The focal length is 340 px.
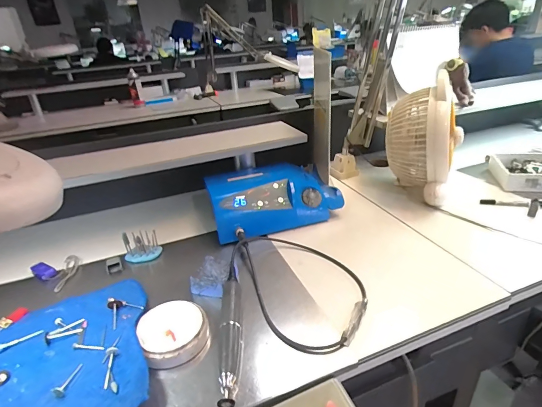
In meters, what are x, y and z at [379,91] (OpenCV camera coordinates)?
(0.254, -0.262, 0.793)

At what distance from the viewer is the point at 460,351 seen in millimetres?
519

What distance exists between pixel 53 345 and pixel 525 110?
150.7 centimetres

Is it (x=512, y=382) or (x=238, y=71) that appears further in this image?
(x=238, y=71)

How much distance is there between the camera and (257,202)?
2.103 ft

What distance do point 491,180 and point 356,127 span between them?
36.3 cm

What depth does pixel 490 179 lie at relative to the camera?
84.8 centimetres

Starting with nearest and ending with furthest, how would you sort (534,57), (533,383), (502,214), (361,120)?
(502,214) < (361,120) < (533,383) < (534,57)

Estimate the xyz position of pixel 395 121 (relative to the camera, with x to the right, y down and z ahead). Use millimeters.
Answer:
(263, -173, 712)

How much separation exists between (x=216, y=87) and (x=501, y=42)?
6.293 ft

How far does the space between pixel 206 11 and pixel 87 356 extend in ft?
7.244

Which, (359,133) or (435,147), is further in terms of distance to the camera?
(359,133)

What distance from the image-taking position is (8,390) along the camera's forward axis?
1.265 ft

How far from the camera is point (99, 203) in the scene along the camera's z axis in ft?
2.376

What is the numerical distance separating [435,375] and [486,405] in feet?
1.835

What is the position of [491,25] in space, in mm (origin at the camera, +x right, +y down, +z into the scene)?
(1443, -1163, 2209)

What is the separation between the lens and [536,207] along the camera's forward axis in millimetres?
652

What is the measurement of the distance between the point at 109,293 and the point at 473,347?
1.879 ft

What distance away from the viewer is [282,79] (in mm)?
2490

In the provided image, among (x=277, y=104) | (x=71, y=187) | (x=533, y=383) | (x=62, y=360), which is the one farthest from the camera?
(x=277, y=104)

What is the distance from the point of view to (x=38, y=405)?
0.365m
